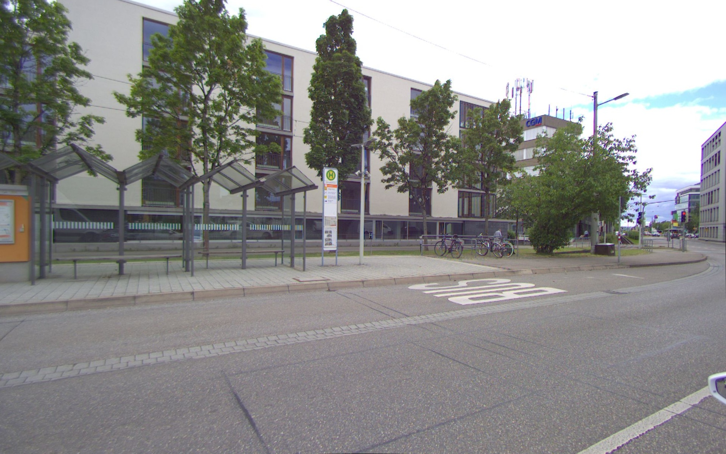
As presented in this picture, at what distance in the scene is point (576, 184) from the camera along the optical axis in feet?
63.0

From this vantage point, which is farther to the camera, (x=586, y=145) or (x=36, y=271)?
(x=586, y=145)

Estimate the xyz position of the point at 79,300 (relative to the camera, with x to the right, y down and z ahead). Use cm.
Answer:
(-505, 119, 656)

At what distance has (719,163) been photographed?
66.8 m

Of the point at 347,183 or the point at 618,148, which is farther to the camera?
the point at 347,183

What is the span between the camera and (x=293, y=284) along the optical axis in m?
8.63

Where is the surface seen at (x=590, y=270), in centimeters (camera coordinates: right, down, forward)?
(826, 145, 1370)

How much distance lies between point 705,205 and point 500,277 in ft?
304

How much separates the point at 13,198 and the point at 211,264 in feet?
15.1

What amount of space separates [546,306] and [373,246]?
57.6ft

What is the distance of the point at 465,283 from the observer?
1015cm

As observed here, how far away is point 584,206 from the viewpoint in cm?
1961

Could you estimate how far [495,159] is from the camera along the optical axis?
27189 millimetres

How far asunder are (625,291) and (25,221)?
14338mm

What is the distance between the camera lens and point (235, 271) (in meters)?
9.98

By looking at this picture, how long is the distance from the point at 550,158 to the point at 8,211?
19.3 meters

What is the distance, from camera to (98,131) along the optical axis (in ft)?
67.2

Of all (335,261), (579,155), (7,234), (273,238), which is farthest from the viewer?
(273,238)

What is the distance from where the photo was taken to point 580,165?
17646mm

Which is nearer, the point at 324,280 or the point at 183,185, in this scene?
the point at 324,280

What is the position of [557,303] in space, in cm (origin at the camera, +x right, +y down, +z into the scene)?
(402, 150, 780)

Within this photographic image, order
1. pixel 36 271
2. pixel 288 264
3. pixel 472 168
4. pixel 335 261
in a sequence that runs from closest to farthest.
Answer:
1. pixel 36 271
2. pixel 288 264
3. pixel 335 261
4. pixel 472 168

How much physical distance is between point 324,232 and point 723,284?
39.5 ft
